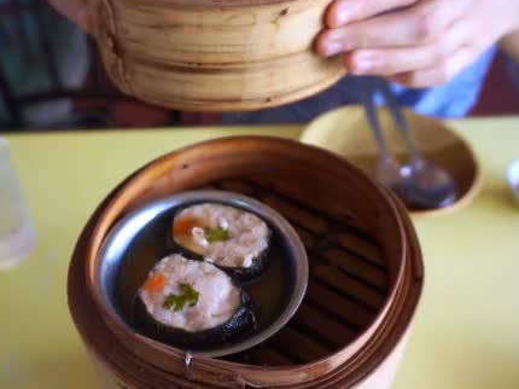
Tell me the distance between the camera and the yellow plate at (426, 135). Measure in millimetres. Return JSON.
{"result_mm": 682}
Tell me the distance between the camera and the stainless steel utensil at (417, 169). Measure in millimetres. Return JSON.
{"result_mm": 649}
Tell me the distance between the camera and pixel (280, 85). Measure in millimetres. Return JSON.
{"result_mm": 433}
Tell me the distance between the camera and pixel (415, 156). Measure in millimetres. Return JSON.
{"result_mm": 651}
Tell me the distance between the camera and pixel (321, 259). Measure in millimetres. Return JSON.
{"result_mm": 502}
